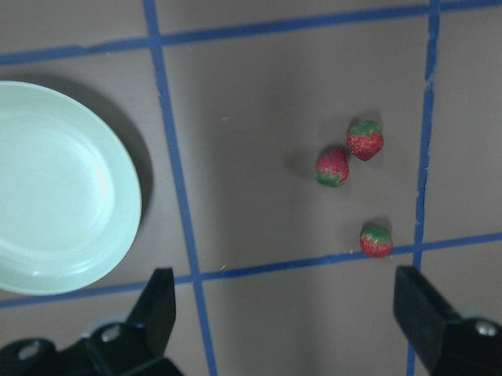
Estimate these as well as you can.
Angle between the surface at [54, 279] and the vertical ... 51 degrees
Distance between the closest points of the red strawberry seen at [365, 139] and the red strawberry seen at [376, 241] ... 7.6 cm
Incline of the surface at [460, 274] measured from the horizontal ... 0 degrees
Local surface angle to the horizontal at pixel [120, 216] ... 24 degrees
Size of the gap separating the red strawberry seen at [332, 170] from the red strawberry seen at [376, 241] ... 6.5 cm
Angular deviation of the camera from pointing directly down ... 21 degrees
